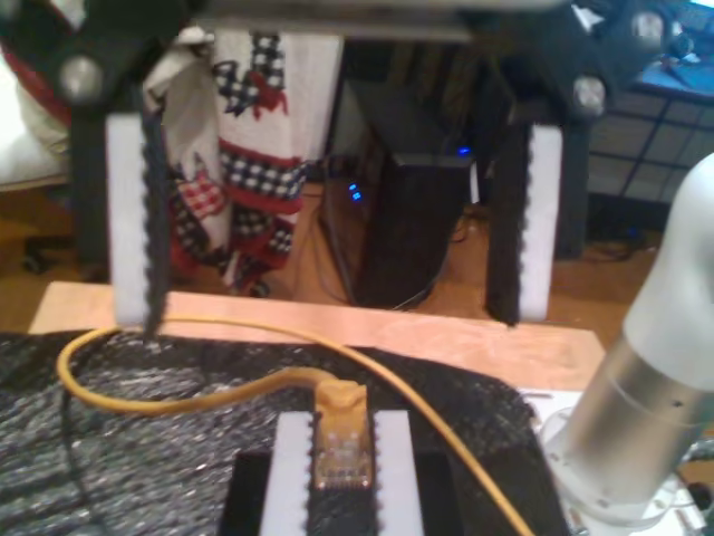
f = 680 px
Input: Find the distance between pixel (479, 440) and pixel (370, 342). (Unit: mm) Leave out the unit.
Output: 206
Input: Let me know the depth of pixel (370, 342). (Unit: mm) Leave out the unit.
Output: 711
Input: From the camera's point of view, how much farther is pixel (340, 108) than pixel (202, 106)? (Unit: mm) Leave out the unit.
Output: 1081
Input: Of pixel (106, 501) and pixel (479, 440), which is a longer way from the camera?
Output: pixel (479, 440)
